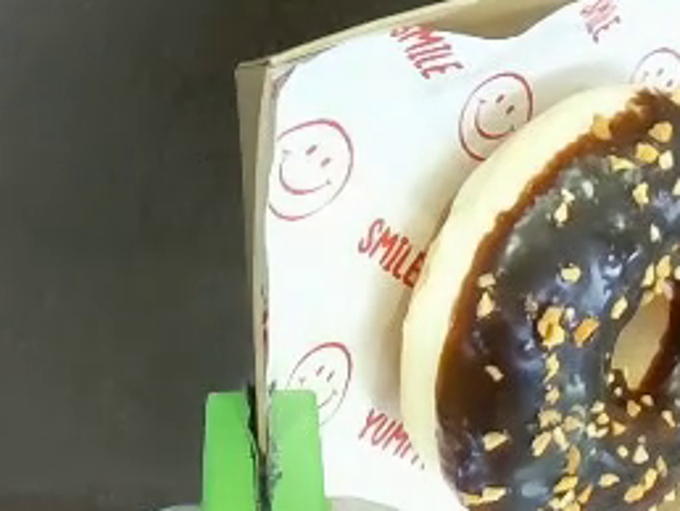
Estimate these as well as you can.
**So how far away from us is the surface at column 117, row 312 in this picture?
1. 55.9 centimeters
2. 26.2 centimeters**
2

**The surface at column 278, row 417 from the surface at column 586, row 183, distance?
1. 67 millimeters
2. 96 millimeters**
1

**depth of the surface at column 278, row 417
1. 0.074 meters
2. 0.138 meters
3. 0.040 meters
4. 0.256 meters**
2

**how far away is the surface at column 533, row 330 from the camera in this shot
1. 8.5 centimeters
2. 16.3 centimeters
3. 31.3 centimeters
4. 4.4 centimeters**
2

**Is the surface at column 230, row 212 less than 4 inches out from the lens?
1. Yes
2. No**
2

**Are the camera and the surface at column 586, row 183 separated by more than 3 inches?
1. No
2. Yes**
2

